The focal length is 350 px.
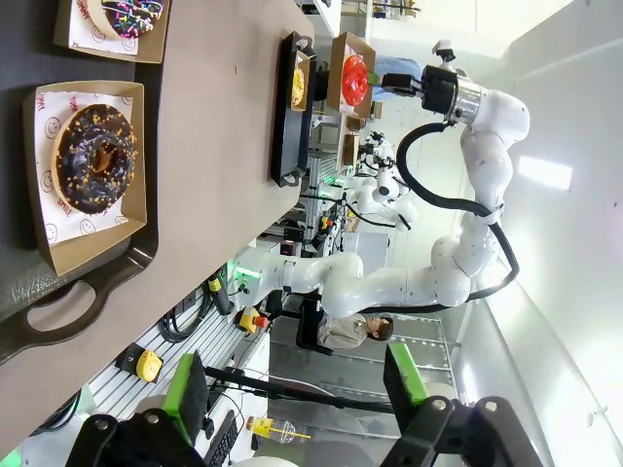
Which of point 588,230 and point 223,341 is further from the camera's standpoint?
point 588,230

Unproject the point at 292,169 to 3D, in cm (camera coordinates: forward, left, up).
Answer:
(100.0, 3.7, 20.3)

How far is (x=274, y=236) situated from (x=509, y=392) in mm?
2487

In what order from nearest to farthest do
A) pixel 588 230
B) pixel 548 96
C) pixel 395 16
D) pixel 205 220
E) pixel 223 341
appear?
pixel 205 220
pixel 223 341
pixel 588 230
pixel 548 96
pixel 395 16

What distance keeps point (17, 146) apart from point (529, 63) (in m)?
4.15

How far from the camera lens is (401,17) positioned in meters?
3.76

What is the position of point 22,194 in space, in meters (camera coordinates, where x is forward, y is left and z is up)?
(0.213, 0.222, 0.036)

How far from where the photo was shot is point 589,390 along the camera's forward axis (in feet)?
4.96

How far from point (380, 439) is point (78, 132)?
4029mm

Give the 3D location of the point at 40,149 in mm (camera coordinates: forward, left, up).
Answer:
(216, 208, 72)

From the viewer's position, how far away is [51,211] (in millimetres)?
239

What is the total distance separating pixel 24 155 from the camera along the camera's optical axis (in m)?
0.21

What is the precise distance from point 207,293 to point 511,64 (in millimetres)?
4308

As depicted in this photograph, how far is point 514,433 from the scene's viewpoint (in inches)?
2.90

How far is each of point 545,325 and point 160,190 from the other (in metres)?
2.88

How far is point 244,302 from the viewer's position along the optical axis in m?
1.13

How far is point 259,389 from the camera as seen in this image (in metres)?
0.78

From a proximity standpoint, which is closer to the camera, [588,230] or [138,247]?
[138,247]

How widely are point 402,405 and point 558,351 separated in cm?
272.0

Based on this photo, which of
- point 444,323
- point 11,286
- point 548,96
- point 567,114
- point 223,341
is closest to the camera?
point 11,286

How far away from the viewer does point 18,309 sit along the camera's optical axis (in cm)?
21.8

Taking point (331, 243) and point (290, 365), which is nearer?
point (331, 243)

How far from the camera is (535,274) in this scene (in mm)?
2605
